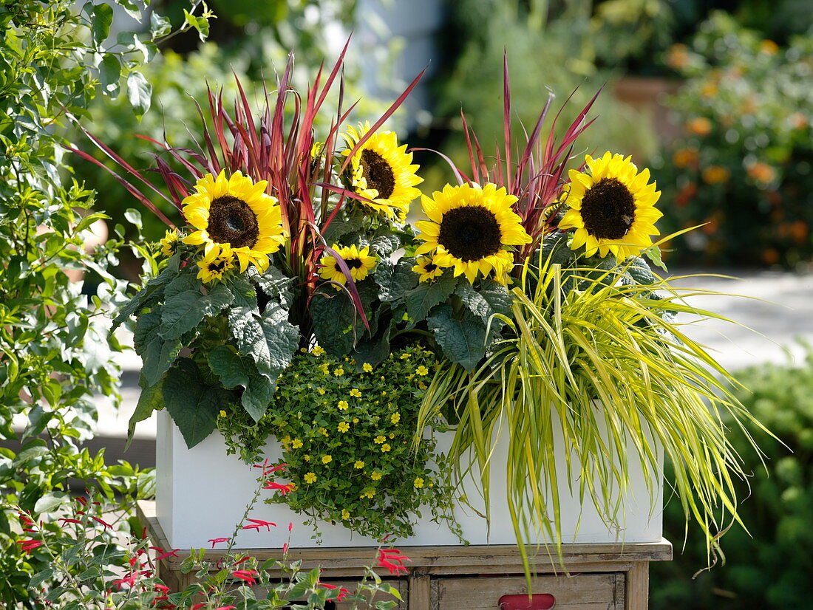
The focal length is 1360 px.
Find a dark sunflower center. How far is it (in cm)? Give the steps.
Position in the image: (608, 210)
Opposite edges: (607, 238), (609, 178)
Size in the image = √((609 − 607)² + (238 − 178)²) = 60 px
Real size ≈ 7.4 cm
Depth = focal length × real size / size in the image = 1360 × 7.4 / 60 = 167.7 cm
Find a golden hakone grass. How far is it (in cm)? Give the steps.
Position in the image: (596, 405)
Opposite edges: (440, 371), (757, 448)
Size in the image = √((757 − 440)² + (448 − 371)²) = 326 px
Real size ≈ 38.2 cm
Depth = focal length × real size / size in the image = 1360 × 38.2 / 326 = 159.4 cm
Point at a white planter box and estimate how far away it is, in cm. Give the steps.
Position in the image: (233, 484)
Opposite edges: (160, 492), (660, 521)
Size in the image = √((660 − 160)² + (521 − 492)²) = 501 px
Real size ≈ 59.2 cm
Depth = focal length × real size / size in the image = 1360 × 59.2 / 501 = 160.7 cm
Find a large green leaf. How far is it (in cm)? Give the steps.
Position in the image: (193, 401)
Opposite edges: (179, 359), (204, 438)
Size in the image = √((204 − 179)² + (438 − 359)²) = 83 px
Real size ≈ 9.6 cm
Depth = focal length × real size / size in the image = 1360 × 9.6 / 83 = 157.3 cm
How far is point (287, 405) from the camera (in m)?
1.567
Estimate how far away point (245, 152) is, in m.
1.642
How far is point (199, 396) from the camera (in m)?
1.591
